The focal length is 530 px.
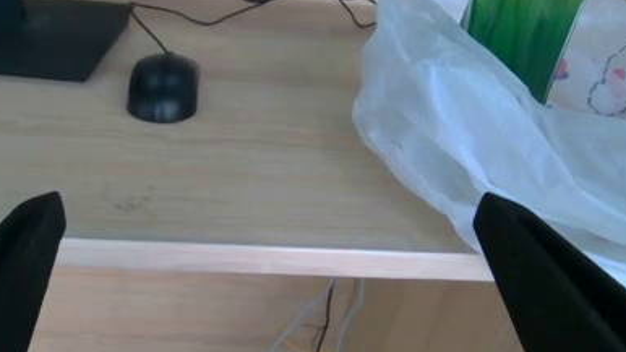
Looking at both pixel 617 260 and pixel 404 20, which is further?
pixel 404 20

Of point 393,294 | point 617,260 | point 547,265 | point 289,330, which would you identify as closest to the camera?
point 547,265

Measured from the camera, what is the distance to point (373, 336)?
31.03 inches

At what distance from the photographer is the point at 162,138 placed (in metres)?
0.351

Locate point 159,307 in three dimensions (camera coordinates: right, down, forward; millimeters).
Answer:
(-267, 229, 875)

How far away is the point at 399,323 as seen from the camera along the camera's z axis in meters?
0.710

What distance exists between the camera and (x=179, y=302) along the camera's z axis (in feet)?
2.868

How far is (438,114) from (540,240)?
0.561 ft

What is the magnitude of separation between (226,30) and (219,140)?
241 millimetres

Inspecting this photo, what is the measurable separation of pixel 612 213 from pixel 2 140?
1.110ft

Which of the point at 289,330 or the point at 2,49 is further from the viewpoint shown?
the point at 289,330

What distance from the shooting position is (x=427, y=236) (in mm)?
294

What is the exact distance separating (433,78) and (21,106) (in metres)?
0.281

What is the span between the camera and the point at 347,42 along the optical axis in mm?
575

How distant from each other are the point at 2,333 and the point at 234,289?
2.660 feet

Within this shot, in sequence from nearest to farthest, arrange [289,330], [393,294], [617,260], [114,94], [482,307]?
[617,260] < [114,94] < [482,307] < [393,294] < [289,330]

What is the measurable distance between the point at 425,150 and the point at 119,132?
0.659ft

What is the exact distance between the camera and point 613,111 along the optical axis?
0.440 metres

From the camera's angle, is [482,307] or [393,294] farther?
[393,294]

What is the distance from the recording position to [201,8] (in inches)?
23.97

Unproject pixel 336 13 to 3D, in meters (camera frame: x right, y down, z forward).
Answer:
(0.025, -0.192, 0.658)

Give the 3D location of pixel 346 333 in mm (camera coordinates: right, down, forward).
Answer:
(56, 270, 896)

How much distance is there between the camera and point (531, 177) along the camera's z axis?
265mm
